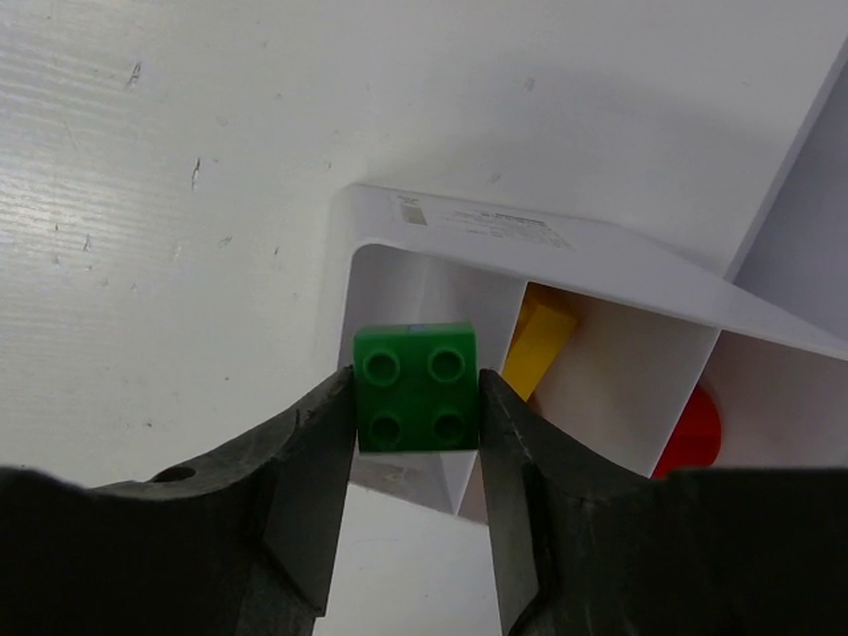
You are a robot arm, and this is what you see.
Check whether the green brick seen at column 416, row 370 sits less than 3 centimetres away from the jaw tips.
yes
